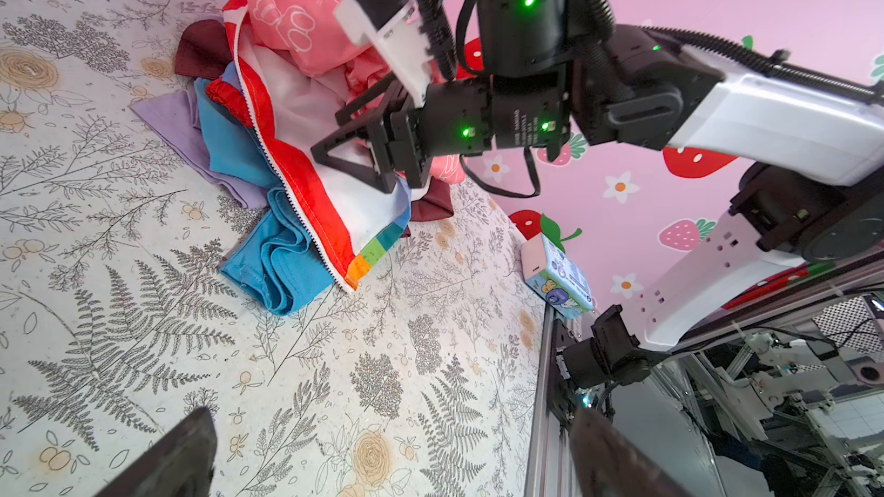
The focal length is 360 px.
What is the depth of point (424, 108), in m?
0.285
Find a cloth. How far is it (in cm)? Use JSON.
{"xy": [204, 52], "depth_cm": 40.2}
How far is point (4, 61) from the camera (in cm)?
28.7
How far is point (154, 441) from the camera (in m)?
0.223
